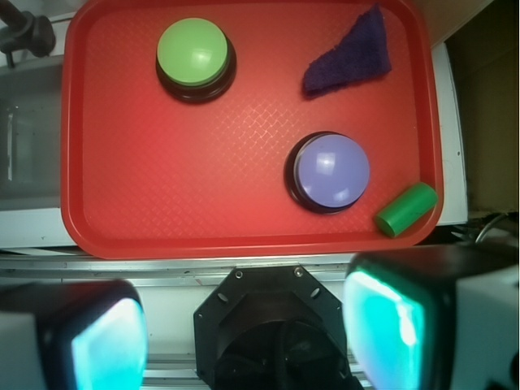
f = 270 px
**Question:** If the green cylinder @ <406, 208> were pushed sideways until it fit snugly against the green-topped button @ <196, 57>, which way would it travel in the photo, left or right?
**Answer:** left

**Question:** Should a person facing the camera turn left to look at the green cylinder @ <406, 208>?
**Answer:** yes

